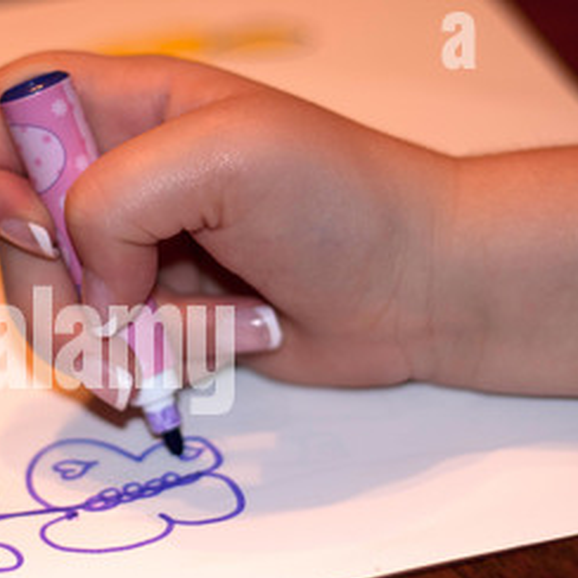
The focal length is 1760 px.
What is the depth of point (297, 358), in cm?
49.5
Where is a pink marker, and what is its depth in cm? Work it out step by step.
Location: (53, 176)
Edges: (24, 81), (181, 451)
Apparent span = √((181 - 24)² + (451 - 81)²) = 402 px
True span ≈ 10.5 cm
Depth = focal length · true span / apparent span = 1760 · 10.5 / 402 = 46.0 cm
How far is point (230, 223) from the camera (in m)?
0.462
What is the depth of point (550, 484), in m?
0.455
